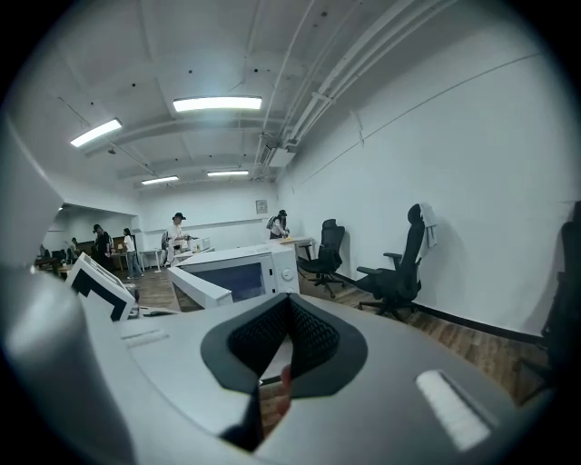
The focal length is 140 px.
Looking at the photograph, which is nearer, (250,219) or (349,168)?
(349,168)

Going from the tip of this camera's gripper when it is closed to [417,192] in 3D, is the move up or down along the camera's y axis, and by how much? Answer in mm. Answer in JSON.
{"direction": "up", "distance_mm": 405}

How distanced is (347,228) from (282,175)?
3503mm

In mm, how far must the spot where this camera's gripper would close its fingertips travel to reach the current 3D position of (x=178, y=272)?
383

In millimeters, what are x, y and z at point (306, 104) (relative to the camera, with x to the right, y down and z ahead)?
(302, -2351, 2106)

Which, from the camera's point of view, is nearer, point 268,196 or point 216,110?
point 216,110

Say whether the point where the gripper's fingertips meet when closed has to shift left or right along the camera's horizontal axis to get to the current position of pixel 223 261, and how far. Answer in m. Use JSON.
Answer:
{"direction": "left", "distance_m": 0.226}

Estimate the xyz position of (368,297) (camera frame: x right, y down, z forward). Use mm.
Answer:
(1075, 971, 1640)

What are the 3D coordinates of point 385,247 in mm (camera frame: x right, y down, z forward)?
(1196, 252, 1527)

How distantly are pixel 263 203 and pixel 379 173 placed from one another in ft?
15.60

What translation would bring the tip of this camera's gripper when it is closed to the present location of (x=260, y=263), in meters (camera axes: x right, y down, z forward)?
(-0.107, 0.083, 0.391)

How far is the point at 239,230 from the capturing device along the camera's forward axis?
17.630ft

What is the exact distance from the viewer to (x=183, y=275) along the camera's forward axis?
0.916ft

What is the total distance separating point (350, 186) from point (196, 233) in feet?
17.88

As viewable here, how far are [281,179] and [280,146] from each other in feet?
6.72

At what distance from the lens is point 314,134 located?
2658mm

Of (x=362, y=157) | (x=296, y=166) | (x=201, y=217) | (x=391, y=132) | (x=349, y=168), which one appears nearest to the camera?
(x=391, y=132)

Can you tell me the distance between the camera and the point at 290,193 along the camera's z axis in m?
4.32

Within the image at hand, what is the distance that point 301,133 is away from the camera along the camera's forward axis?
7.354 feet

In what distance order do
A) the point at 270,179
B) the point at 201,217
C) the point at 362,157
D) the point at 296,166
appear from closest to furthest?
1. the point at 362,157
2. the point at 296,166
3. the point at 201,217
4. the point at 270,179

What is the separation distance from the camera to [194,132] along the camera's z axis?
218.4 cm

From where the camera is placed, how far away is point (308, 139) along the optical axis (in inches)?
115.30

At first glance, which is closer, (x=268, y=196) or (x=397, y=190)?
(x=397, y=190)

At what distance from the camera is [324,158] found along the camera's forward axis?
249.2 cm

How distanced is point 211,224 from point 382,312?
5.68m

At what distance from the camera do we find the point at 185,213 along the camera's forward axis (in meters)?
4.54

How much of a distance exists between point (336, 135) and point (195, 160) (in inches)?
163.05
